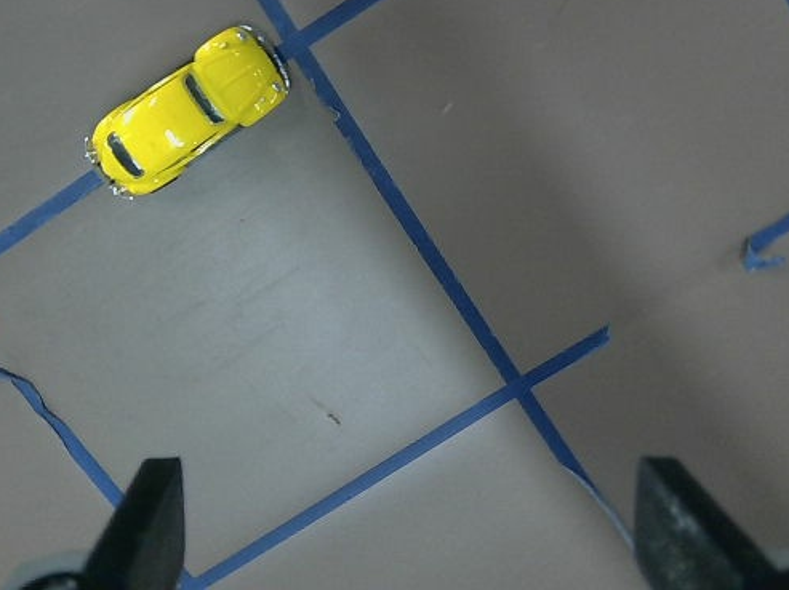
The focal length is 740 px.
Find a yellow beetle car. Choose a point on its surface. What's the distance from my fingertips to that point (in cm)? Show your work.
Where the fingertips would meet: at (404, 475), depth ~ 16.0 cm
Yellow beetle car: at (144, 143), depth ~ 35.5 cm
Forward = object depth - fingertip depth = 35.5 - 16.0 = 19.5 cm
Right of the fingertips ~ -10.9 cm
Down from the fingertips ~ -8.9 cm
Straight-line distance = sqrt(forward**2 + right**2 + down**2) = sqrt(19.5**2 + (-10.9)**2 + (-8.9)**2) = 24.0 cm
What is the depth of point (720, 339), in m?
0.43
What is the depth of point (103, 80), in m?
0.39
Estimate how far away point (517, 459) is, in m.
0.44
